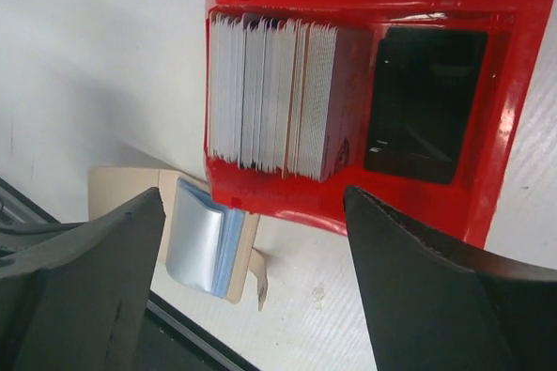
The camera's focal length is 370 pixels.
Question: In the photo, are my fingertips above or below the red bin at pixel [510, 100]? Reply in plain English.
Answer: In the photo, the fingertips are below the red bin at pixel [510, 100].

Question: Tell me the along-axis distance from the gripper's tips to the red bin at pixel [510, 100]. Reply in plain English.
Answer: The axial distance from the jaws to the red bin at pixel [510, 100] is 1.1 inches.

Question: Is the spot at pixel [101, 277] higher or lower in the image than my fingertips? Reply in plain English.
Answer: The spot at pixel [101, 277] is lower in the image.

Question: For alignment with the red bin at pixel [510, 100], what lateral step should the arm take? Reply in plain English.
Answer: Seen from the wrist camera, the red bin at pixel [510, 100] is offset from the fingertips by 4.2 inches to the right.

